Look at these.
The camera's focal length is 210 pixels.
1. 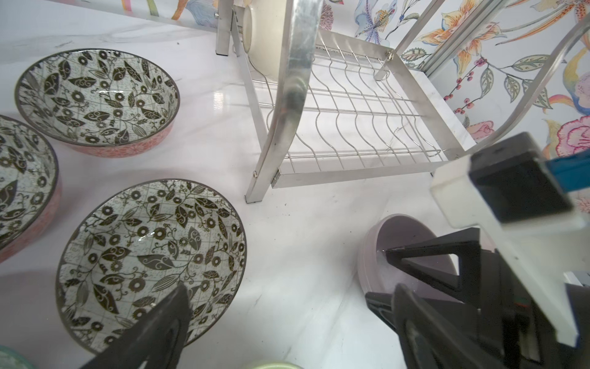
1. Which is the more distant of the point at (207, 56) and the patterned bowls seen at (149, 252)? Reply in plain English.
My answer is the point at (207, 56).
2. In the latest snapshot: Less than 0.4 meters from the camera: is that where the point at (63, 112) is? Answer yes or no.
yes
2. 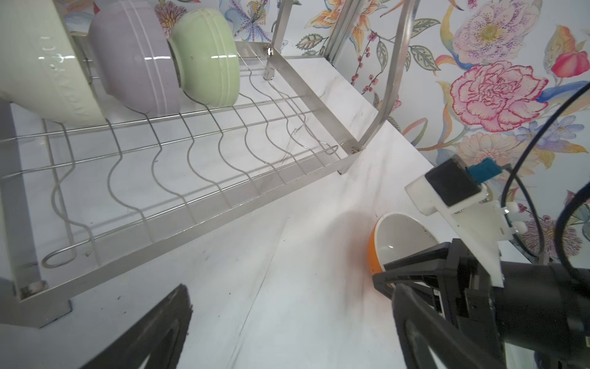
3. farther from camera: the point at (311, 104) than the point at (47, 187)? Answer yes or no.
yes
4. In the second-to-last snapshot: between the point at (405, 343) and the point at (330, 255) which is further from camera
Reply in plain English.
The point at (330, 255) is the more distant one.
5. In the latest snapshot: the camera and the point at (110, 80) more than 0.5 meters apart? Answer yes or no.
no
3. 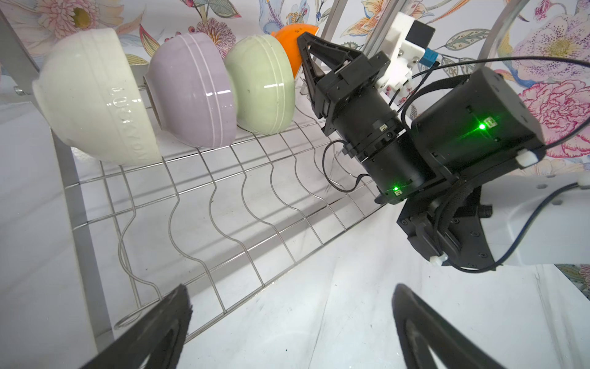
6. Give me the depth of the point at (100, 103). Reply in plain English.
Approximately 0.152 meters.
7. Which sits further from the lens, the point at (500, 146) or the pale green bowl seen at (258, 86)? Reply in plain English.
It's the pale green bowl seen at (258, 86).
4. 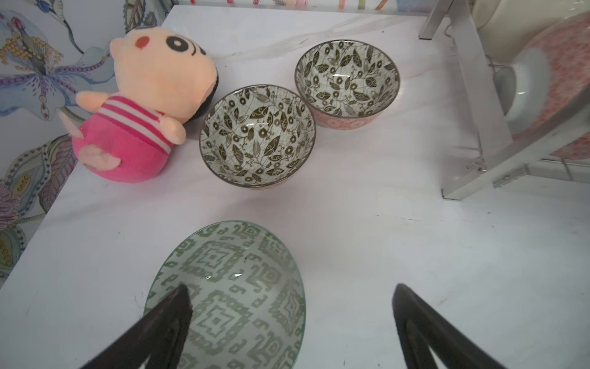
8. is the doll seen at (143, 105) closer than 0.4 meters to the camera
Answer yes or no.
yes
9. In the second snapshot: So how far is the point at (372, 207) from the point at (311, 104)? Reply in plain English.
approx 0.201 meters
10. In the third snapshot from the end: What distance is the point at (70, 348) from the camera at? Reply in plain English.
Its depth is about 0.166 meters.
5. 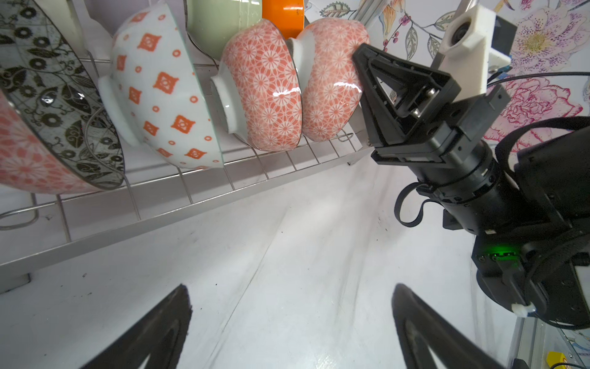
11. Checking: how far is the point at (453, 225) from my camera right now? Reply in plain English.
Depth: 0.217 meters.
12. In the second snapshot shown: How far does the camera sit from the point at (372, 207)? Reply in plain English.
Roughly 0.363 meters from the viewpoint.
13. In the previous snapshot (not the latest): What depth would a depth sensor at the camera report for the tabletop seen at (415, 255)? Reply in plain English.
0.211 meters, roughly.
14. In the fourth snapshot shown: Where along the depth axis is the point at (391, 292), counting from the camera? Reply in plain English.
Approximately 0.199 meters.
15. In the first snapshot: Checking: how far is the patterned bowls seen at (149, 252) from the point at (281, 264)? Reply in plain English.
approx 0.130 meters
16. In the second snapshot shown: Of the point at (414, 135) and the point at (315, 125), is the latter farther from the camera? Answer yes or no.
no
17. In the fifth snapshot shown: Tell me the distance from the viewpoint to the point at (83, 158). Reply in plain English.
Estimated at 0.161 meters.
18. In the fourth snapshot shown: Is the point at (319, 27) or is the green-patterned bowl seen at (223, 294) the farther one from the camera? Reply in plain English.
The point at (319, 27) is further away.
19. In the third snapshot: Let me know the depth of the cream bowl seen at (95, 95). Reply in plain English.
0.150 meters from the camera.
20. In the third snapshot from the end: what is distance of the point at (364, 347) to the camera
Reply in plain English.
0.231 meters or so.
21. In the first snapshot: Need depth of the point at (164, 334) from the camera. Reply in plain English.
The point at (164, 334) sits about 0.078 meters away.
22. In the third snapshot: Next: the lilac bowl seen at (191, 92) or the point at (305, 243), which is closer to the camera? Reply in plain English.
The lilac bowl seen at (191, 92).
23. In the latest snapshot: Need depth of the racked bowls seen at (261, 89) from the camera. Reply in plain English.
Somewhere near 0.162 meters.
